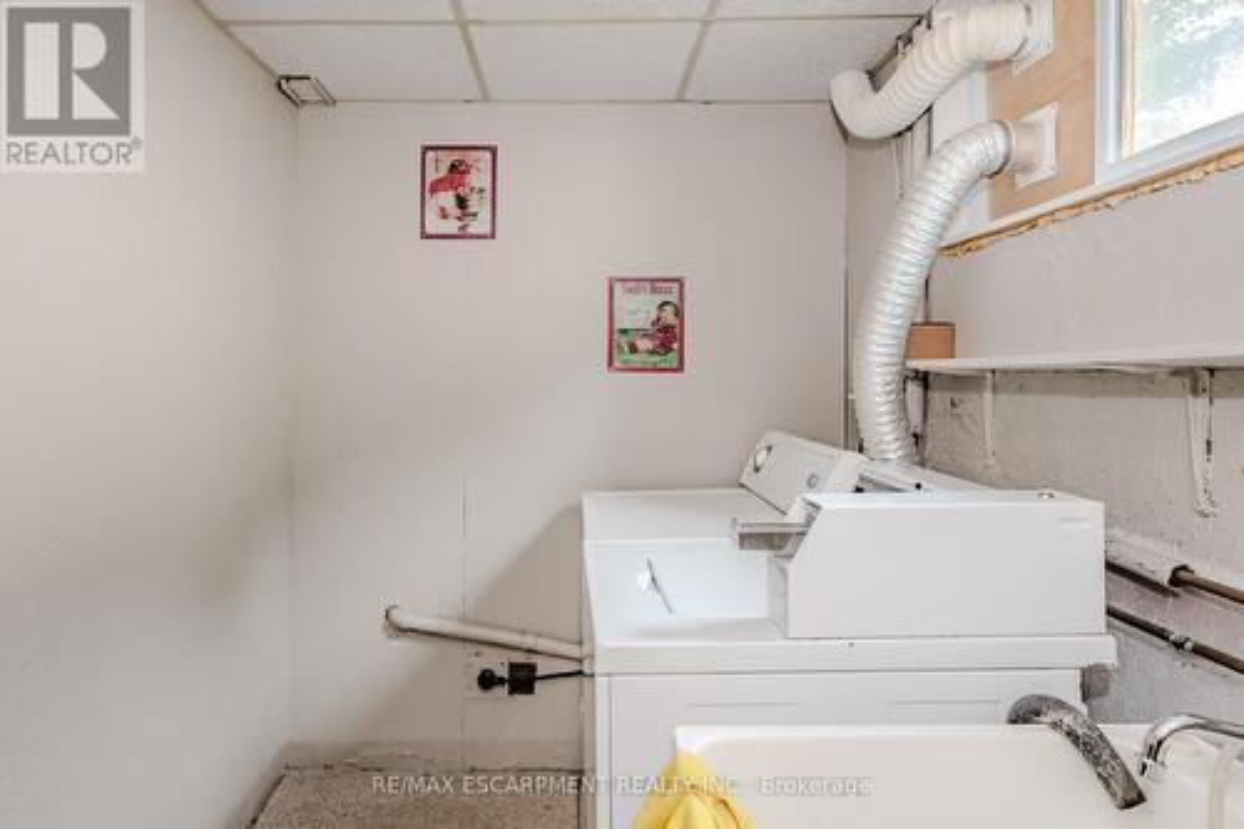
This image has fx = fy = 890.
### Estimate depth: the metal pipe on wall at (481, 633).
2.41 m

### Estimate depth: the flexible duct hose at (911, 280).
1.83 m

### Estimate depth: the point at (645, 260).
2.45 m

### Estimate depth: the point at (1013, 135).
1.68 m

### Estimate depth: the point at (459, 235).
2.43 m

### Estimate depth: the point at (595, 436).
2.45 m

